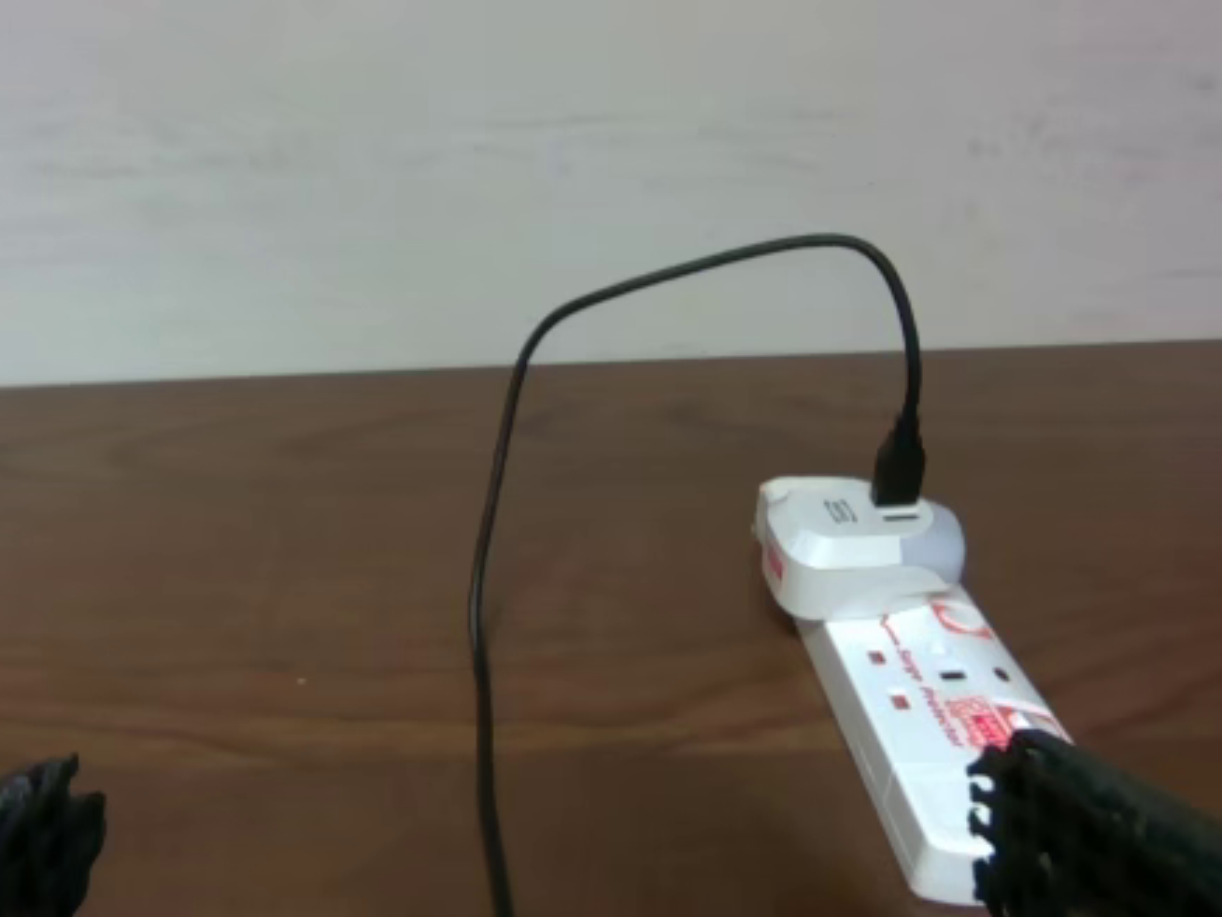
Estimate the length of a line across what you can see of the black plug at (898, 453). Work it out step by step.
True size ≈ 3.3 cm
Edges: (898, 419), (898, 506)
Apparent size = 506 − 419 = 87 px
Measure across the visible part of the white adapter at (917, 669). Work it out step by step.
True size ≈ 6.6 cm
Edges: (833, 709), (993, 635)
Apparent size = √((993 − 833)² + (709 − 635)²) = 176 px
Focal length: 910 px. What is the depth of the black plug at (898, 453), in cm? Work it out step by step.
Distance = focal length × true size / apparent size = 910 × 3.3 / 87 = 34.5 cm
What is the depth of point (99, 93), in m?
0.527
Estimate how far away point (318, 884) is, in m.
0.281
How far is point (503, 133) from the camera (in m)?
0.539
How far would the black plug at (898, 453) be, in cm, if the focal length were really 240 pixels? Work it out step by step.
Distance = focal length × true size / apparent size = 240 × 3.3 / 87 = 9.1 cm
